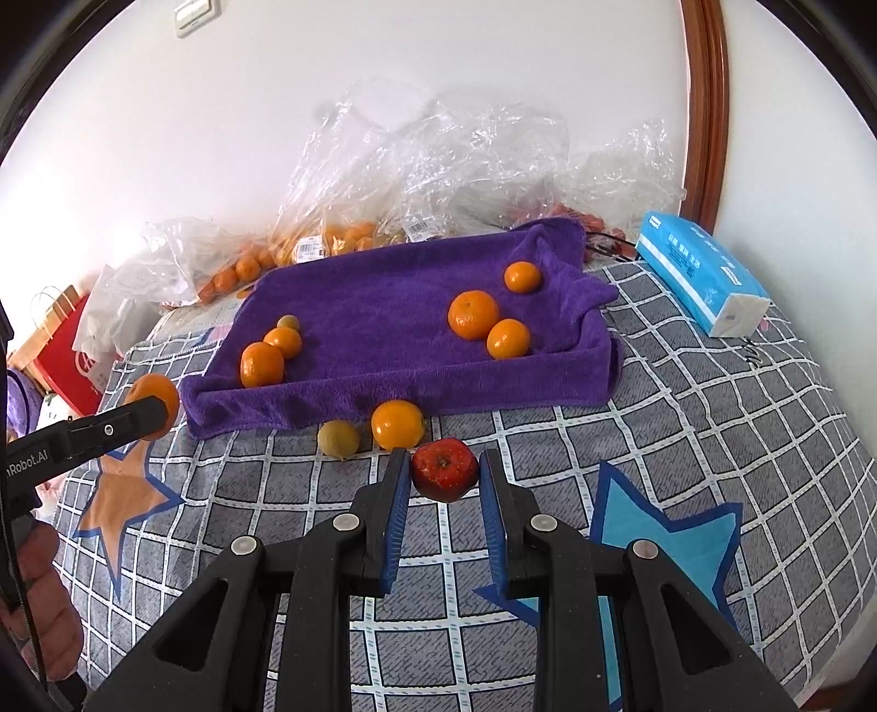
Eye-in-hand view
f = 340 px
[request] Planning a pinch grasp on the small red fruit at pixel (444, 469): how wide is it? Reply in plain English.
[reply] The width of the small red fruit at pixel (444, 469) is 2.3cm.
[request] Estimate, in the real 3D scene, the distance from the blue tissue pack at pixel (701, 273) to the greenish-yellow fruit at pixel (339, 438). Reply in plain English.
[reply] The vector from the blue tissue pack to the greenish-yellow fruit at pixel (339, 438) has a length of 34.0cm.
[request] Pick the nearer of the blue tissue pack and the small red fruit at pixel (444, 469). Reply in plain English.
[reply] Of the blue tissue pack and the small red fruit at pixel (444, 469), the shallower in depth is the small red fruit.
